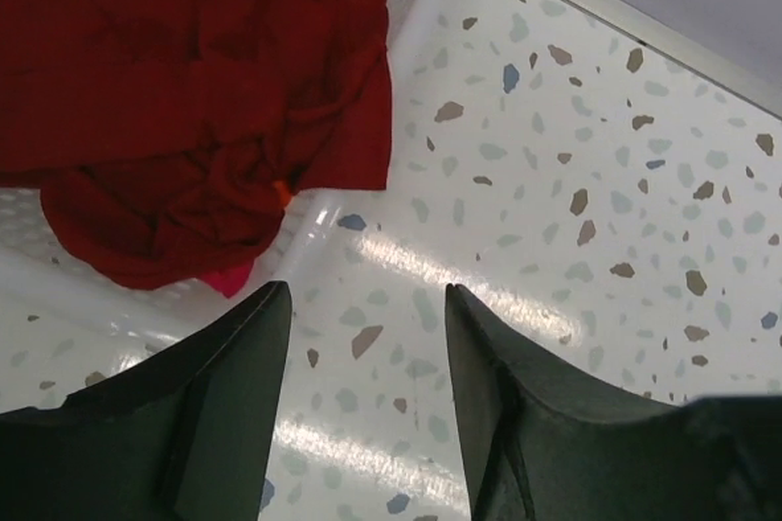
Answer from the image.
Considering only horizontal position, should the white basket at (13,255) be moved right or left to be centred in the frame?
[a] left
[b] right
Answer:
[b] right
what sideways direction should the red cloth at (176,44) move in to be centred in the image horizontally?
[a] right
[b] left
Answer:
[a] right
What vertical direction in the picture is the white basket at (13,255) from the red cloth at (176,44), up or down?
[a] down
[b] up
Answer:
[a] down
